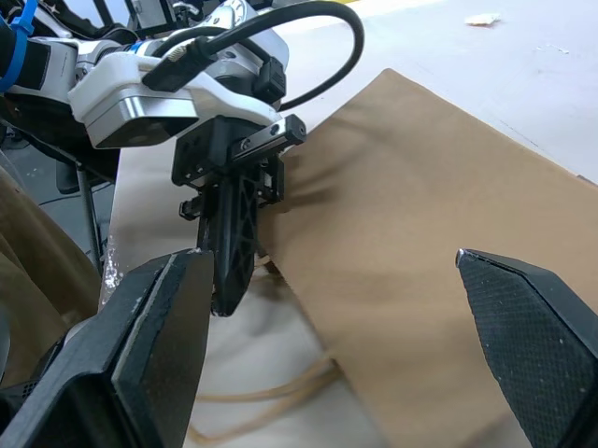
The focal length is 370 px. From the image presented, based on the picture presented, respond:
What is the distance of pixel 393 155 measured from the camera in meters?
0.20

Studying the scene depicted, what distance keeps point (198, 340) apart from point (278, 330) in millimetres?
115

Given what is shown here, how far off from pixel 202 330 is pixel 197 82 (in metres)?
0.13

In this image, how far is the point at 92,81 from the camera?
15.8 cm

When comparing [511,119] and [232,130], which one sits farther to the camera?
[511,119]

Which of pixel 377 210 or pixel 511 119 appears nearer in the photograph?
pixel 377 210

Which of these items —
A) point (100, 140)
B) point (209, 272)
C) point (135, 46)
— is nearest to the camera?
point (209, 272)

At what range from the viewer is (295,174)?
23.0 centimetres

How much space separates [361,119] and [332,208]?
0.191 ft

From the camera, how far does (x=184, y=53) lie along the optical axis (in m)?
0.15

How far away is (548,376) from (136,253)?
0.911 feet

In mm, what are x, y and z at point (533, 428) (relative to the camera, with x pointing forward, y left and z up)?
(70, -46, -39)

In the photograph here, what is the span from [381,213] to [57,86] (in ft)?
0.82

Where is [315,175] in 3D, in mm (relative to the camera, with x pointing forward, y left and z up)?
(223, -13, 29)

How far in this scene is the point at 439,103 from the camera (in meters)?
0.19

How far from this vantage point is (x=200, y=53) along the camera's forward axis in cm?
14.7

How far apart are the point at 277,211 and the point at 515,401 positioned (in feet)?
0.55

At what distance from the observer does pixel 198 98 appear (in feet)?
0.60

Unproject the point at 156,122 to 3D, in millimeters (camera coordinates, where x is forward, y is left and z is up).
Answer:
(165, 62, 46)

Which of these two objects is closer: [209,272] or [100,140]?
[209,272]

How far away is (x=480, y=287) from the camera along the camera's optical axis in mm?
91

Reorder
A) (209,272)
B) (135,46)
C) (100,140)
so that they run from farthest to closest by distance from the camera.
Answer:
(135,46) > (100,140) > (209,272)

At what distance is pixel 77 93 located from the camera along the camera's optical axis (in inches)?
6.44
